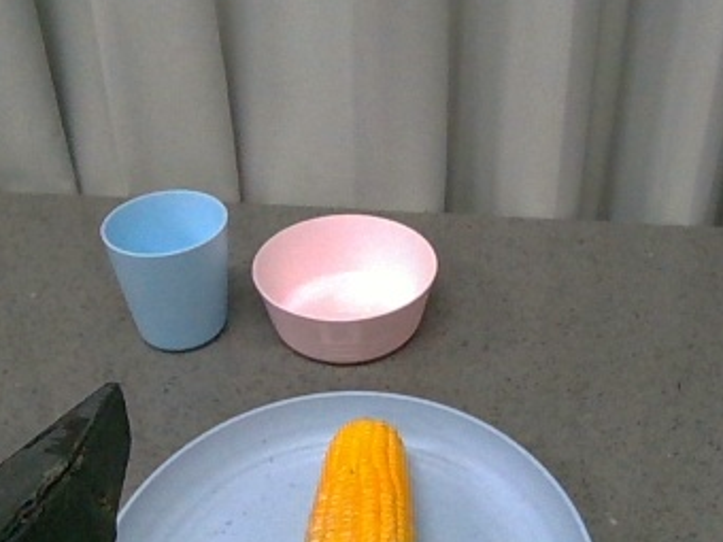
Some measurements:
Input: Say how far point (447, 103) is from point (137, 451). Report lengths in inches. Tell me briefly.
Output: Close to 13.9 in.
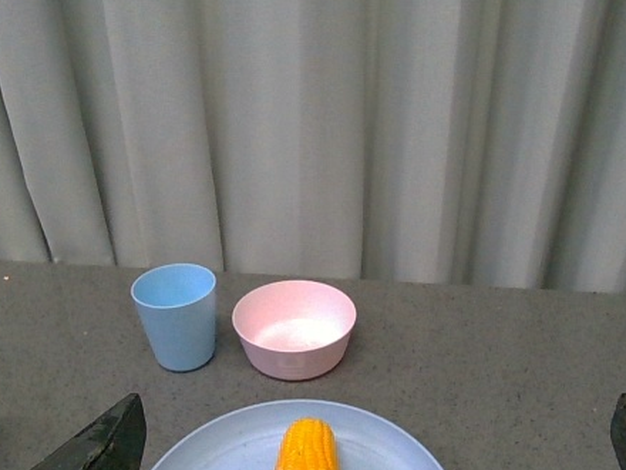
Input: Say how far point (158, 136) is from point (369, 413). Report lengths in inches. Tell me briefly.
Output: Close to 14.7 in.
